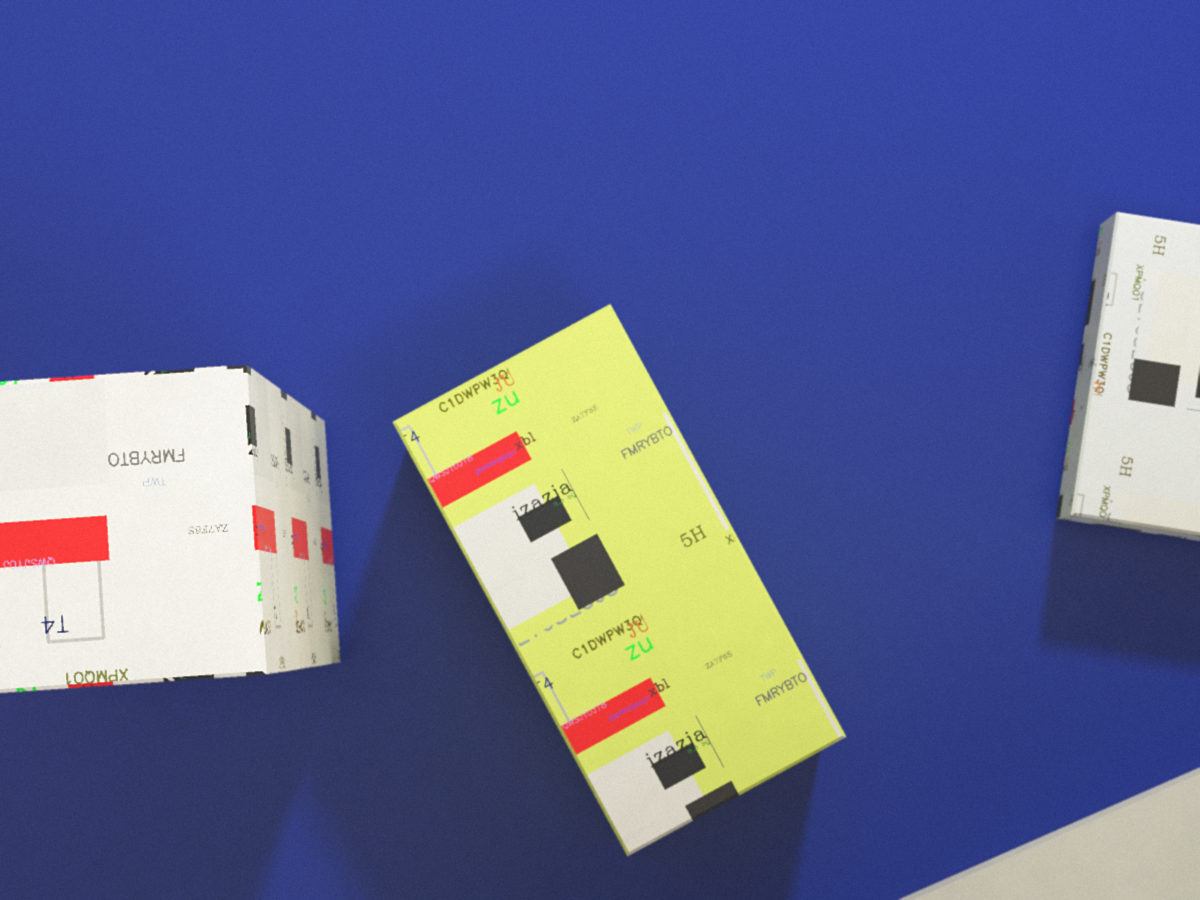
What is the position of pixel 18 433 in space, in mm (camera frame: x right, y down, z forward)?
(-124, -4, 709)

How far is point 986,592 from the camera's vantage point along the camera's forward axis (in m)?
0.910

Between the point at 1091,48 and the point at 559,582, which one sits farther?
the point at 1091,48

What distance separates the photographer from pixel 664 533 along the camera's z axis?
833 millimetres

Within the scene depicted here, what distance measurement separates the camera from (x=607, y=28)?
918 millimetres

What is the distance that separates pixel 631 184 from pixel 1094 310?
0.430 ft

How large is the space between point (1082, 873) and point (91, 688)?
0.898 ft

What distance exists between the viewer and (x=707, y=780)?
83.0 centimetres

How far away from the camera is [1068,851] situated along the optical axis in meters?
0.892

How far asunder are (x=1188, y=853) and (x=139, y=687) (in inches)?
11.33

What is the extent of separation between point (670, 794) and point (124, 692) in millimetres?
168

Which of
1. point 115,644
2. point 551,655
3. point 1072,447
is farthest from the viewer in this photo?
point 1072,447

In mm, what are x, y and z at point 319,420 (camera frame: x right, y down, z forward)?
(-76, -8, 894)

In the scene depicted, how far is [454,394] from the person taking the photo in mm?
835

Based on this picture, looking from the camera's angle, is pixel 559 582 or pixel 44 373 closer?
pixel 559 582

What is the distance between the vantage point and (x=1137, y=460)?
88.1 cm

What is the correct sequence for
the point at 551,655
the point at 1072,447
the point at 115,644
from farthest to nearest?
the point at 1072,447
the point at 551,655
the point at 115,644

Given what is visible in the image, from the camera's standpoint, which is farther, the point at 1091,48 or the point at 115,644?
the point at 1091,48

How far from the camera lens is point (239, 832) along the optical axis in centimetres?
90.6

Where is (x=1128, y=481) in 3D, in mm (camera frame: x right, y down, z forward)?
(140, 8, 881)

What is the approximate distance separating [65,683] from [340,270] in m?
0.234

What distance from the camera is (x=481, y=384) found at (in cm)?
83.5

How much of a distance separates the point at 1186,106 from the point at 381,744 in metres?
0.283
